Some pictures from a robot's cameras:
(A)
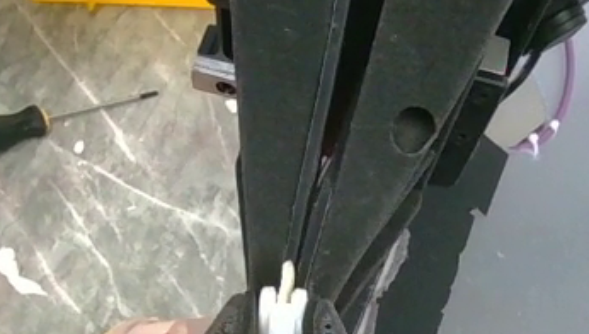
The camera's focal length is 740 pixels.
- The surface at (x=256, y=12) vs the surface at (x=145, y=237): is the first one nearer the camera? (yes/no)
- Yes.
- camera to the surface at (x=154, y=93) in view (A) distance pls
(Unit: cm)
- 47 centimeters from the camera.
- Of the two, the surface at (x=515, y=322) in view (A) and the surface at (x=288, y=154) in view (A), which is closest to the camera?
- It's the surface at (x=288, y=154) in view (A).
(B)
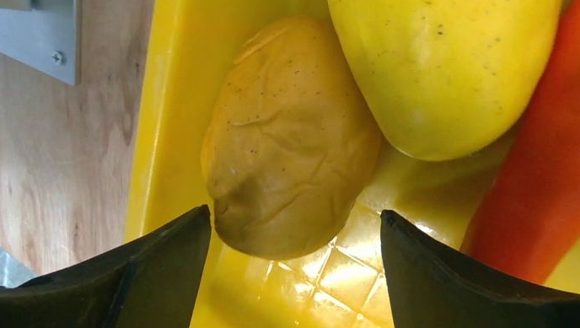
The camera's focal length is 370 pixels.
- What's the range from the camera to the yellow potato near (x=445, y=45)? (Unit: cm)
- Looks like 8 centimeters.
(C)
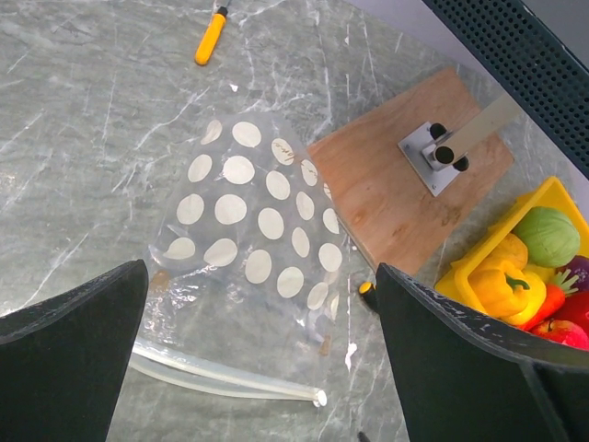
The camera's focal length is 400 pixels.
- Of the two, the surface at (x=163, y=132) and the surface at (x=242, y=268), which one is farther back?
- It would be the surface at (x=163, y=132).
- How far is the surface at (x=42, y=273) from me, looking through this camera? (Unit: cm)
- 34 centimeters or so.
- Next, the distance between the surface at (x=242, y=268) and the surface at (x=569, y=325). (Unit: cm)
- approx 52 centimeters
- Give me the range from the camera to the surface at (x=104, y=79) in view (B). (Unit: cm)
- About 21 centimeters.
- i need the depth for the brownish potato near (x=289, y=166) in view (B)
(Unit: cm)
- 12 centimeters from the camera.
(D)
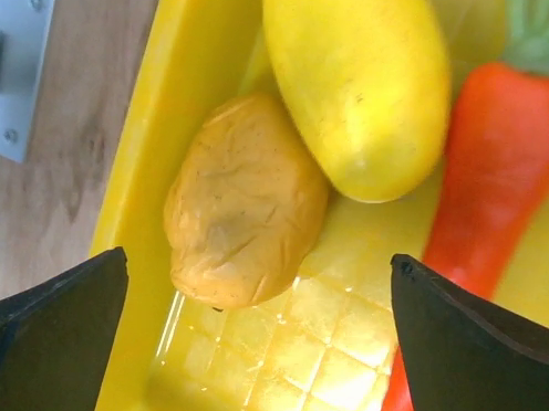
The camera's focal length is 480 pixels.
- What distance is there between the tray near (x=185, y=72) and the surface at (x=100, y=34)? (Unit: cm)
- Estimated: 9 centimeters.
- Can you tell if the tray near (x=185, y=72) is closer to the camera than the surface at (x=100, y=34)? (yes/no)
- Yes.
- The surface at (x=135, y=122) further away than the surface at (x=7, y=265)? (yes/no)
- No.
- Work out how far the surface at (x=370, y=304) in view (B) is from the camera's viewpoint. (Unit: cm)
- Somewhere near 18 centimeters.
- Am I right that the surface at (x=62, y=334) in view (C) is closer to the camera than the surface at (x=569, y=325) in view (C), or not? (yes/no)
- Yes.
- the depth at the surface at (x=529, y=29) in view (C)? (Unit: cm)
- I'd say 26 centimeters.
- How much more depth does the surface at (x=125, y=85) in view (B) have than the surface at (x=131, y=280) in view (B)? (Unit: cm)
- Roughly 11 centimeters.
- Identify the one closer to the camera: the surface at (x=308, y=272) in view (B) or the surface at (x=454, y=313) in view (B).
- I'd say the surface at (x=454, y=313) in view (B).
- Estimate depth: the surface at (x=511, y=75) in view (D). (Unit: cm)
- It's 16 centimeters away.
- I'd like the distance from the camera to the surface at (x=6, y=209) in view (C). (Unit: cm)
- I'd estimate 34 centimeters.
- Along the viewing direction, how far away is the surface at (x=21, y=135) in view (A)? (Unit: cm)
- It's about 41 centimeters away.
